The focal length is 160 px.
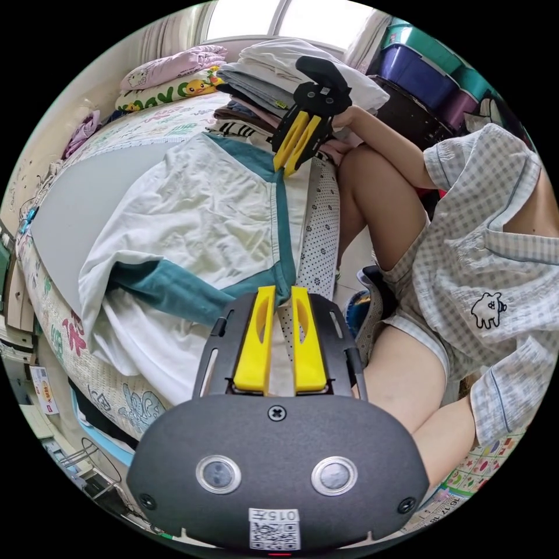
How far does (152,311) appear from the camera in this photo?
0.152 meters

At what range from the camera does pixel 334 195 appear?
27.8 cm

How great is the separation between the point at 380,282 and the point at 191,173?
59.6 centimetres

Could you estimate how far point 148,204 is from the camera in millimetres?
193

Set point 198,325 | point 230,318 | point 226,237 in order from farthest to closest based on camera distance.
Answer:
point 226,237, point 198,325, point 230,318

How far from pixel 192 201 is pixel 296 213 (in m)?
0.158

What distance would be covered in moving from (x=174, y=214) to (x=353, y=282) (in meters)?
0.837

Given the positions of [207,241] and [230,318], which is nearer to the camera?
[230,318]

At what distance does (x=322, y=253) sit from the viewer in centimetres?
22.1

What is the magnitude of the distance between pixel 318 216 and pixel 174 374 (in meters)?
0.283

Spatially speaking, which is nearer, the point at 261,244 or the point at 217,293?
the point at 217,293

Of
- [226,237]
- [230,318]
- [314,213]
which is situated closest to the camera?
[230,318]

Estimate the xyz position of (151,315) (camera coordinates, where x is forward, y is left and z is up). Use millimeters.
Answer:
(150, 149, -36)

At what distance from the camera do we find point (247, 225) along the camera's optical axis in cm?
20.5

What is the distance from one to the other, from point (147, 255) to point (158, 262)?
1.6 cm

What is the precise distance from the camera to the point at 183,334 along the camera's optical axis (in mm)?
151

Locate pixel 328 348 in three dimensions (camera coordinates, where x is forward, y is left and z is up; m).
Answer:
(0.074, -0.023, -0.031)

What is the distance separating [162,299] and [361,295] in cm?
75.8

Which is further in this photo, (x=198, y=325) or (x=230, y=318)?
(x=198, y=325)

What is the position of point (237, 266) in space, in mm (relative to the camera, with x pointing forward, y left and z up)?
(185, 51, 20)

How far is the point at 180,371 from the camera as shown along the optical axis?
5.44 inches

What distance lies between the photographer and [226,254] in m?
0.187

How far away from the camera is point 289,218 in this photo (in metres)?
0.220
